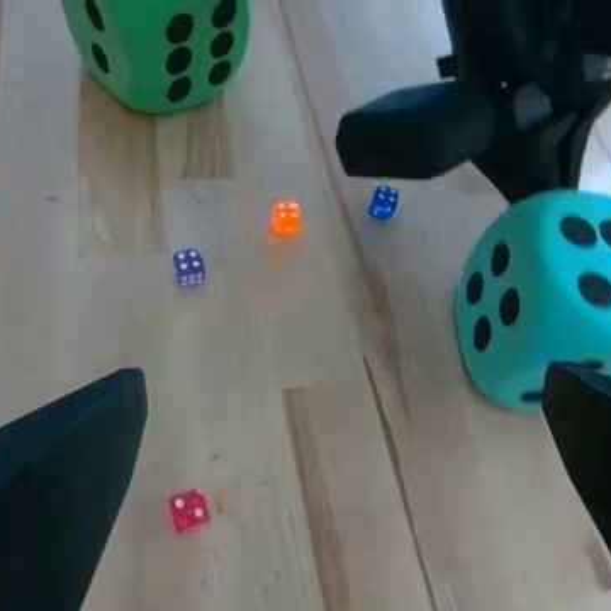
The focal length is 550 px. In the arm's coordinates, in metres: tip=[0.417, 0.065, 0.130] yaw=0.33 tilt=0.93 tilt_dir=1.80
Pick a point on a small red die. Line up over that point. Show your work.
Small red die: at (190, 511)
Where the gripper would land: (287, 528)
Gap right in the image ≈ -0.039 m
Gap up in the image ≈ 0.003 m
Image right, in the arm's axes = (cos(yaw), sin(yaw)) = (cos(0.33), sin(0.33)) = (0.946, 0.324)
Image up, in the arm's axes = (-sin(yaw), cos(yaw)) = (-0.324, 0.946)
Move = gap right × image right + gap up × image up = -0.039 × (0.946, 0.324) + 0.003 × (-0.324, 0.946) = (-0.038, -0.010) m
New position = tip + move = (0.417, 0.065) + (-0.038, -0.010) = (0.379, 0.055) m
Distance to move = √((-0.038)² + (-0.010)²) = 0.039 m
Lined up before moving (within 0.02 m)? 0.039 ≥ 0.02, so no
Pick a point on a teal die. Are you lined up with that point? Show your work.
Teal die: at (582, 291)
Where the gripper would land: (287, 528)
Gap right in the image ≈ 0.105 m
Gap up in the image ≈ 0.075 m
Image right, in the arm's axes = (cos(yaw), sin(yaw)) = (cos(0.33), sin(0.33)) = (0.946, 0.324)
Image up, in the arm's axes = (-sin(yaw), cos(yaw)) = (-0.324, 0.946)
Move = gap right × image right + gap up × image up = 0.105 × (0.946, 0.324) + 0.075 × (-0.324, 0.946) = (0.075, 0.105) m
New position = tip + move = (0.417, 0.065) + (0.075, 0.105) = (0.492, 0.170) m
Distance to move = √(0.075² + 0.105²) = 0.129 m
Lined up (within 0.02 m)? 0.129 ≥ 0.02, so no
